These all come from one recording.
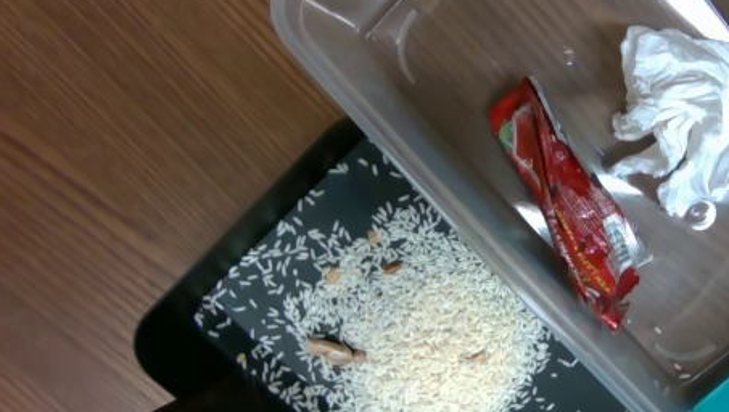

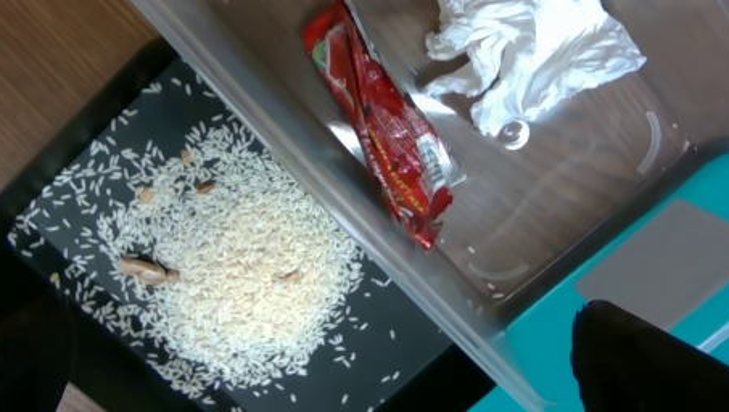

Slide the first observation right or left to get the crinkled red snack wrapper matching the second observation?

Left.

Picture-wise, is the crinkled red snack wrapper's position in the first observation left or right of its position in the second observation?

Right.

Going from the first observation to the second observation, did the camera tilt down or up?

Down.

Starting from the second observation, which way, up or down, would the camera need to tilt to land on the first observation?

Up.

